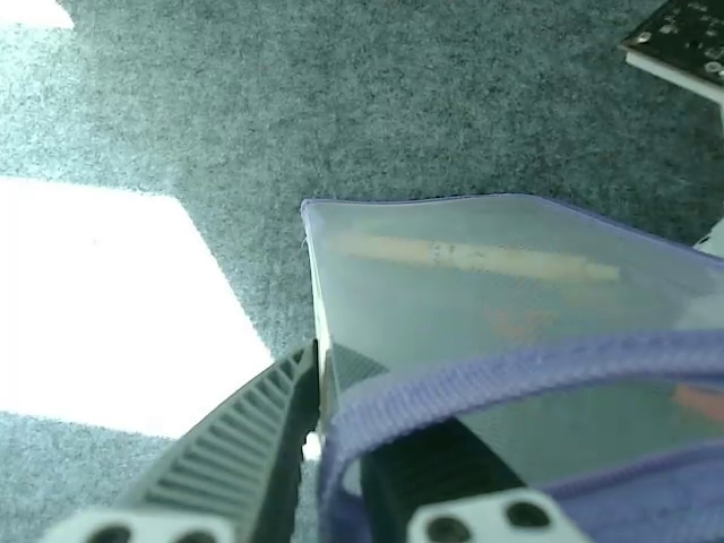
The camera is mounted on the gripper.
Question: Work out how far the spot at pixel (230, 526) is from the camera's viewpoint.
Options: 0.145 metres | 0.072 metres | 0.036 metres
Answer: 0.072 metres

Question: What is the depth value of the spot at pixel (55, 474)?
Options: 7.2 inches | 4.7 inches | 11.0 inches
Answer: 11.0 inches

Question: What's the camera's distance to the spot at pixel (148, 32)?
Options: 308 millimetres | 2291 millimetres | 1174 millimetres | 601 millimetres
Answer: 308 millimetres

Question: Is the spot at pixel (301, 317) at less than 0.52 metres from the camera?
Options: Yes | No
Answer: Yes

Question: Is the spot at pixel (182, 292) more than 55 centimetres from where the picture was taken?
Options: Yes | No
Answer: No

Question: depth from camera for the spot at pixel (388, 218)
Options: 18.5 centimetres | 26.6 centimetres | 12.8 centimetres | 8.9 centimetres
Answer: 26.6 centimetres

